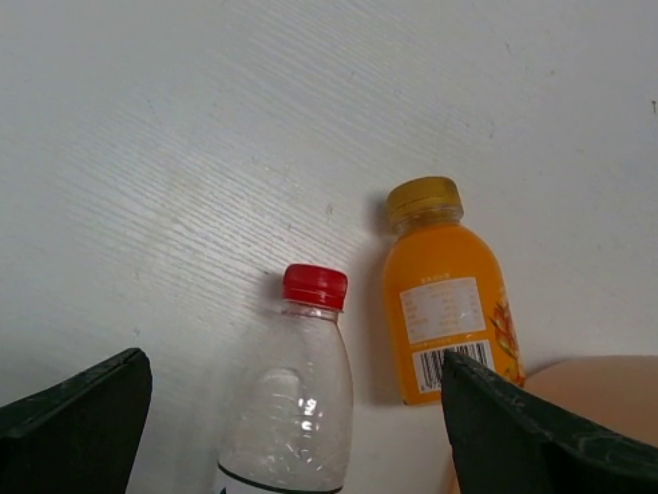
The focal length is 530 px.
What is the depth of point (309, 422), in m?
0.24
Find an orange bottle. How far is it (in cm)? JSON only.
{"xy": [446, 295], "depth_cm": 25.0}
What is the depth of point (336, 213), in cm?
29.8
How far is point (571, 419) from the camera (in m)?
0.09
